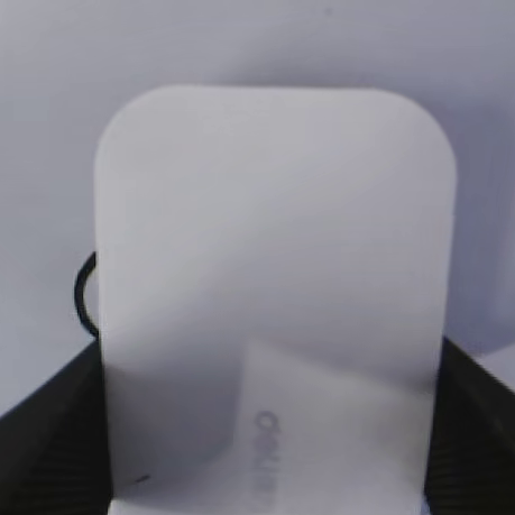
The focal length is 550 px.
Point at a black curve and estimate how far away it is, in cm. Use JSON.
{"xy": [79, 294], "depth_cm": 14.0}
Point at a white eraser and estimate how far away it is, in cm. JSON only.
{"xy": [269, 258], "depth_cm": 9.4}
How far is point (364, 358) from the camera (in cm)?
9.8
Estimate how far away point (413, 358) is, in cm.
9.8
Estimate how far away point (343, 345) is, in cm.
9.8
